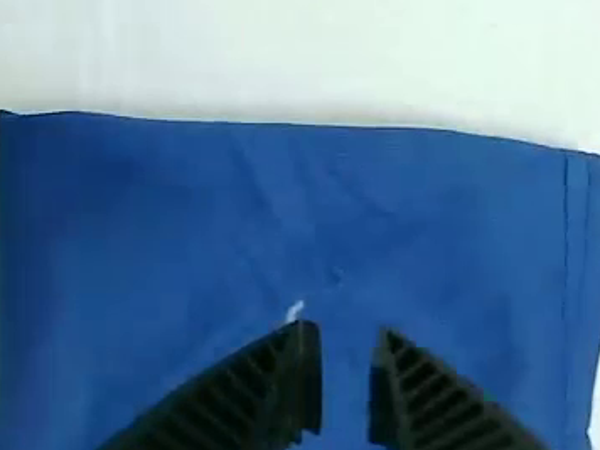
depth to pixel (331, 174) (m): 0.214
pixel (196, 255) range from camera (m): 0.212
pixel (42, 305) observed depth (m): 0.201
